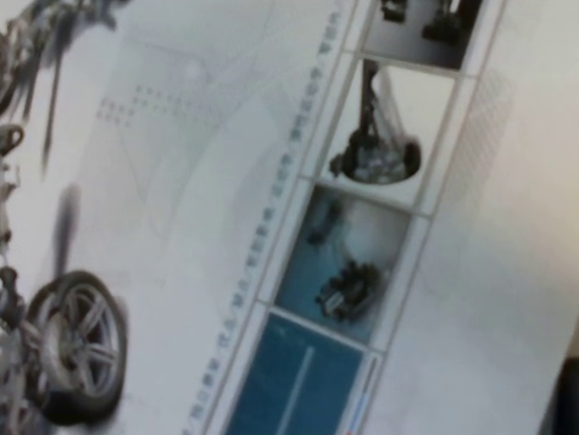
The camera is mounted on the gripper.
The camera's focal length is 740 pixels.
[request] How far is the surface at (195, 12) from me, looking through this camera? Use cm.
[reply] Looks like 18.6 cm.
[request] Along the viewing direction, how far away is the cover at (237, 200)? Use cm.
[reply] Approximately 16.9 cm.
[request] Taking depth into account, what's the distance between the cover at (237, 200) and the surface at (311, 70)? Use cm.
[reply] I'd say 3.4 cm.
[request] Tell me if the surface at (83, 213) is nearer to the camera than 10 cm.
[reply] No.
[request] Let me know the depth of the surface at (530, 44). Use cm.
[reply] It's 14.1 cm away.
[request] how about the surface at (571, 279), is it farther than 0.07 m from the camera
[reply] Yes.
